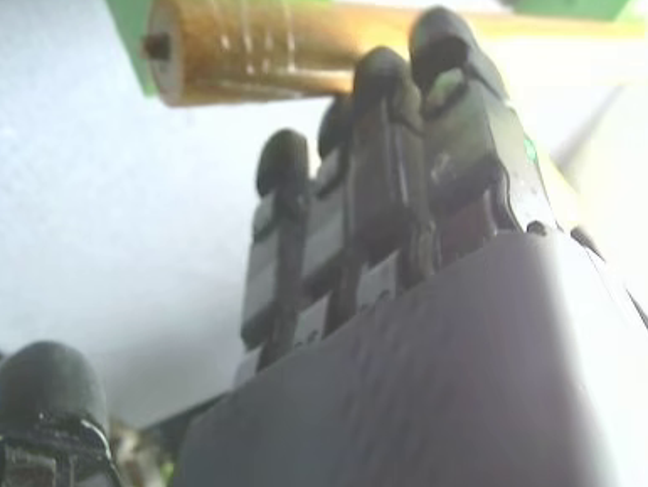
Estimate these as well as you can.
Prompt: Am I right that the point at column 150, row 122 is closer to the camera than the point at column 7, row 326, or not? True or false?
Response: True.

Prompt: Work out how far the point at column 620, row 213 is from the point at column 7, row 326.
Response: 21.6in.

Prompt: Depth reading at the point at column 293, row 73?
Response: 6.3in.

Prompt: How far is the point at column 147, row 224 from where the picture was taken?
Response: 13.8in.

